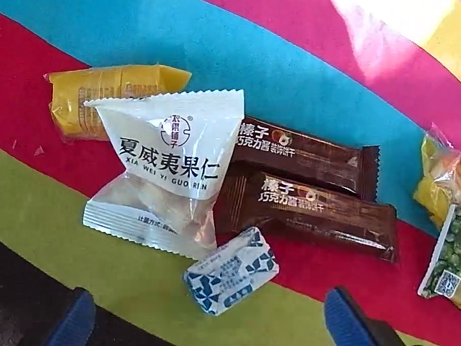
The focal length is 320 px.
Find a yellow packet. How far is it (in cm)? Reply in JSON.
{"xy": [82, 97], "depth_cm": 12.5}
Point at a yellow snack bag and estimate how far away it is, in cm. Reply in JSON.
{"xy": [451, 182], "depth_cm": 13.5}
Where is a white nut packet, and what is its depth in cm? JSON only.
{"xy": [166, 172], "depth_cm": 12.2}
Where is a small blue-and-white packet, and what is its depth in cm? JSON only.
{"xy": [230, 270], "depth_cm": 11.8}
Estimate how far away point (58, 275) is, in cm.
12.4
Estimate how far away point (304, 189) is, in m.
0.144
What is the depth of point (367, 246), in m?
0.136
